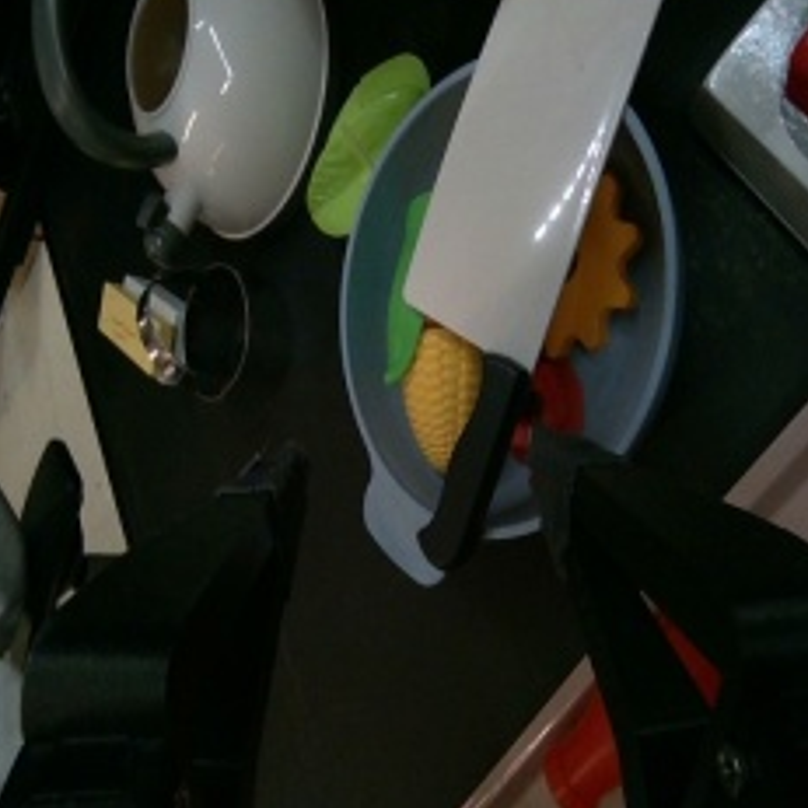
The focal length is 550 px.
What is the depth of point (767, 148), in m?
0.156
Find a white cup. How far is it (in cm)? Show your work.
Pixel: (222, 75)
Endpoints: (50, 106), (323, 106)
Size in the image = 323 - 50 = 273 px
Physical size ≈ 12.0 cm
Distance from the camera = focal length · physical size / size in the image = 550 · 12.0 / 273 = 24.2 cm
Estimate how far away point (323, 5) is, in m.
0.277
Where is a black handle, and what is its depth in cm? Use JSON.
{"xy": [480, 480], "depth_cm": 16.7}
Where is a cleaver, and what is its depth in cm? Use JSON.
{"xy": [543, 141], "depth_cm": 16.5}
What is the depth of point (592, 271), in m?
0.186
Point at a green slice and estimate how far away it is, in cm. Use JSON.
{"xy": [369, 141], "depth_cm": 22.5}
